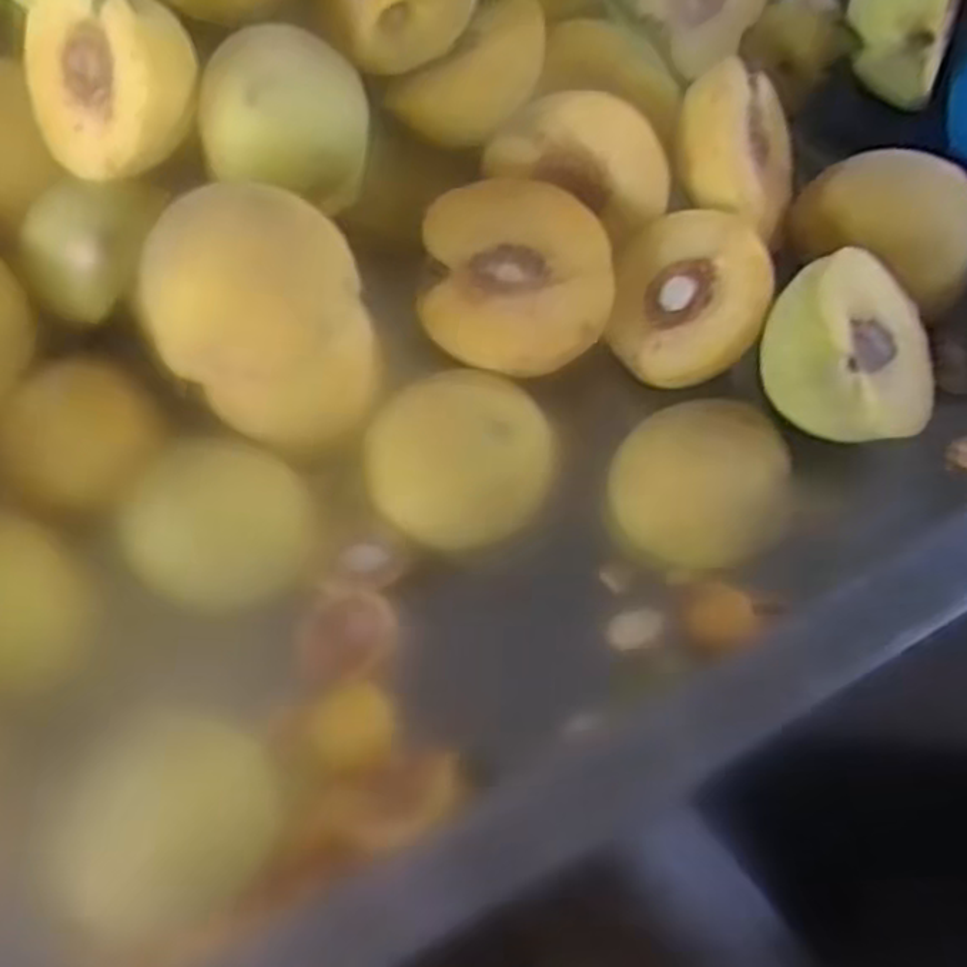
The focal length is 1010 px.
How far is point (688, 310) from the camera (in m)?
0.357
